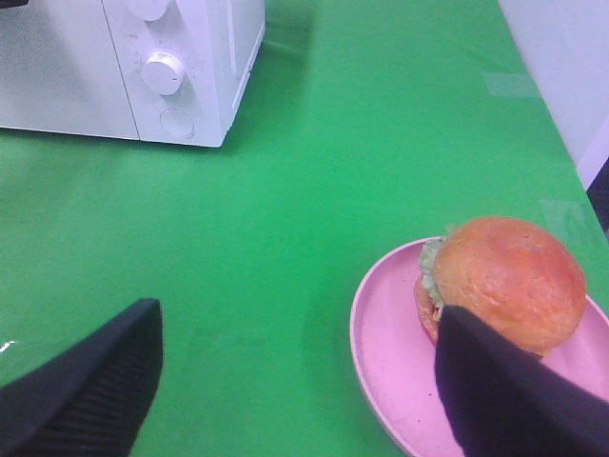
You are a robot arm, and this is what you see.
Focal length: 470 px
**Question:** Quick one: is the pink plate at (385, 357) leftward of the tool tip?
**Answer:** No.

**Question:** Project the fingertip-to-pink plate at (385, 357) vector onto the approach axis: how long is it? Say it as you would aloud.
**Answer:** Eight inches.

**Question:** vertical offset, wrist-cam image, gripper line to the pink plate at (385, 357)
Say it as you would aloud.
**Answer:** Six inches down.

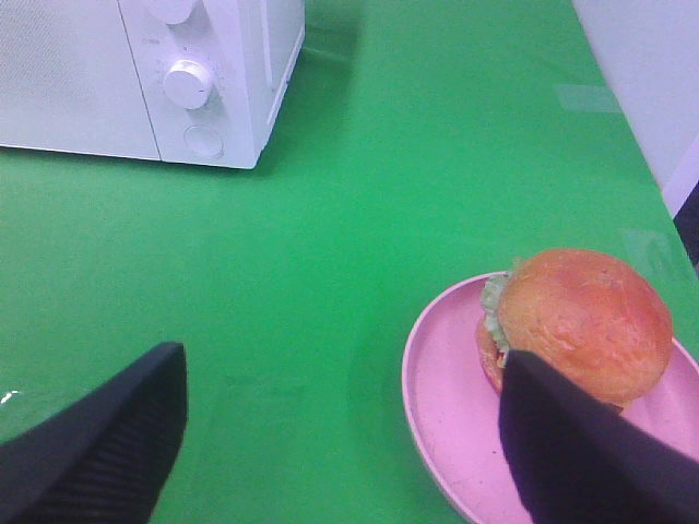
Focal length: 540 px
**Question:** Quick one: is the burger at (578, 317) leftward of the tool tip?
**Answer:** No.

**Question:** Project the fingertip-to-pink plate at (448, 403) vector onto the approach axis: how long is it? Say it as you would aloud.
**Answer:** Eight inches.

**Question:** vertical offset, wrist-cam image, gripper line to the pink plate at (448, 403)
Say it as you would aloud.
**Answer:** Six inches down.

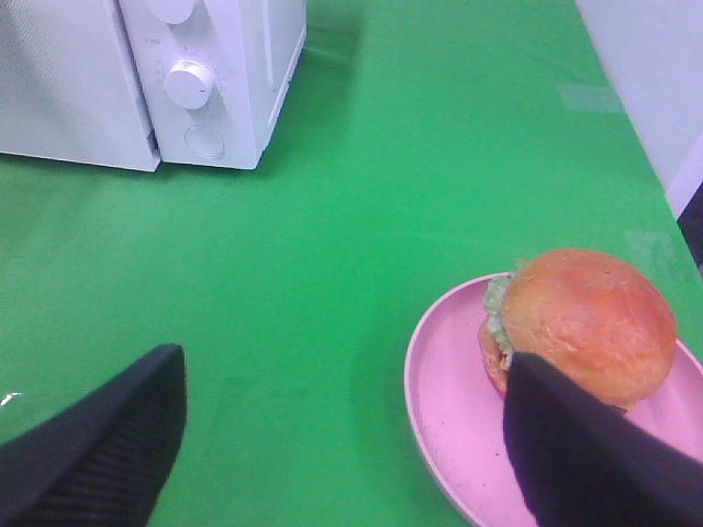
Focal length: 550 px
**Question:** Quick one: is the pink plate at (450, 405) leftward of the tool tip?
**Answer:** No.

**Question:** Project the fingertip-to-pink plate at (450, 405) vector onto the approach axis: how long is it? Say it as you would aloud.
**Answer:** Eight inches.

**Question:** vertical offset, wrist-cam image, gripper line to the pink plate at (450, 405)
Say it as you would aloud.
**Answer:** Six inches down.

